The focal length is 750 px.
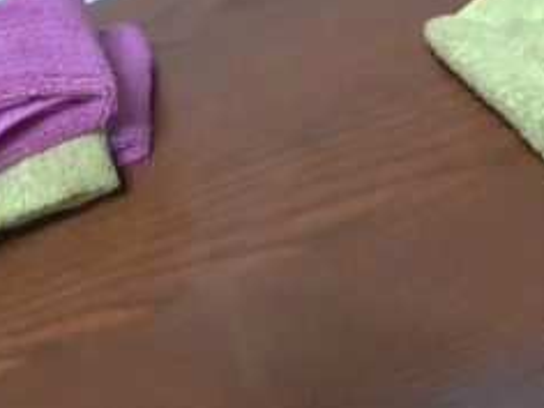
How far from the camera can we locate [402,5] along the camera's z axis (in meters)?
0.446

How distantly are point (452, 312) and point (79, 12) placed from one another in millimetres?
250

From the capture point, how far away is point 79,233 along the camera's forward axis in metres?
0.384

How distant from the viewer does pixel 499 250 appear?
0.968 feet

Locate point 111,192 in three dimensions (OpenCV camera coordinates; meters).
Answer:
(-0.087, -0.006, 0.400)

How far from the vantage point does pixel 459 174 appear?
1.084ft

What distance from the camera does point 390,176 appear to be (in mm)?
343

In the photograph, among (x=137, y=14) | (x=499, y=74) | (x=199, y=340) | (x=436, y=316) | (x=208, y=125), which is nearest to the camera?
(x=436, y=316)

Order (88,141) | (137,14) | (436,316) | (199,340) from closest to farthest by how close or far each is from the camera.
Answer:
(436,316)
(199,340)
(88,141)
(137,14)

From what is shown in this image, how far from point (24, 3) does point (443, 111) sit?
22.2 cm

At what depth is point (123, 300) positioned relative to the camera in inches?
13.28

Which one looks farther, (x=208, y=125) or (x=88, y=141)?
(x=208, y=125)

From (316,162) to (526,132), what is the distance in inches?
3.80

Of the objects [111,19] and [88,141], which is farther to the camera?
[111,19]

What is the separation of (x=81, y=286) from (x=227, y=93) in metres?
0.147

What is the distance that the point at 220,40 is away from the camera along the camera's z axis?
48.4cm

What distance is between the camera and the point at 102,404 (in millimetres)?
298

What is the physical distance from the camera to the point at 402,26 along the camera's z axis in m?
0.429

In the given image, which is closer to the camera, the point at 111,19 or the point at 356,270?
the point at 356,270

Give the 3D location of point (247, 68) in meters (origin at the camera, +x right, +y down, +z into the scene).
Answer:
(-0.015, -0.081, 0.450)

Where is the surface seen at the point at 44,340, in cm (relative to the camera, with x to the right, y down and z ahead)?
(-10.3, 6.2, 33.4)

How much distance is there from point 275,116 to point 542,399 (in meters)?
0.212

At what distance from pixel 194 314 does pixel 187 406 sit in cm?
4.5
